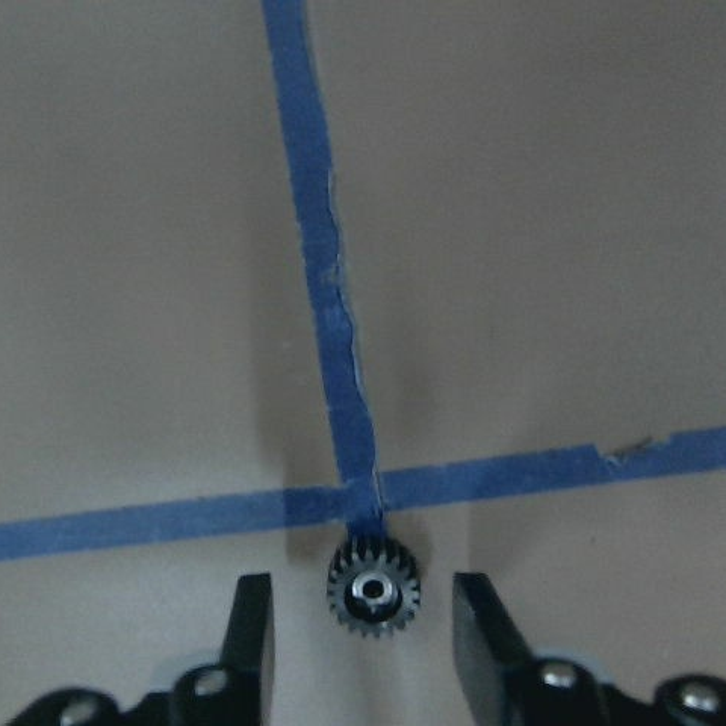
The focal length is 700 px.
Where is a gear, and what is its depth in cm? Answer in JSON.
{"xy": [372, 575], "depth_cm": 16.5}
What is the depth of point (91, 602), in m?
0.181
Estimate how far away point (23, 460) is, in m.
0.176
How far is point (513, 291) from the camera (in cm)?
15.8
